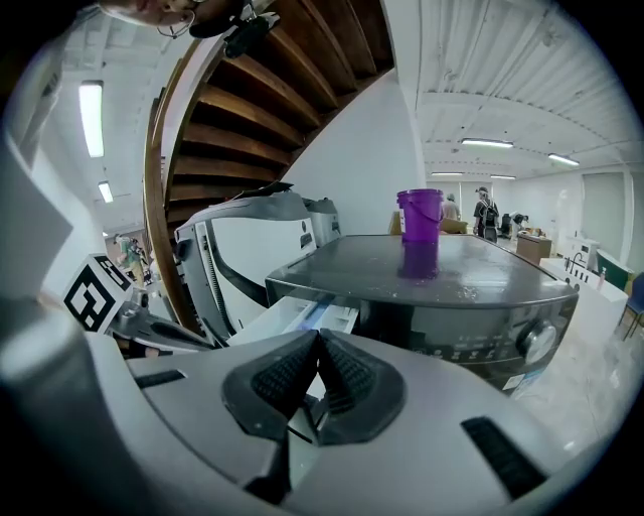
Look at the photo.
How far away does the spot at [401, 305] sit from the point where this was shot in cm? Roughly is fine. Spell it out.
Answer:
Eighteen centimetres.
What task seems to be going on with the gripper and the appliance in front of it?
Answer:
Opening or closing the washer's detergent drawer
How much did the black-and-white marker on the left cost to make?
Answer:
The photo can't show what the marker cost to make, so I can't tell.
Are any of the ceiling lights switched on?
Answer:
Yes, several are lit.
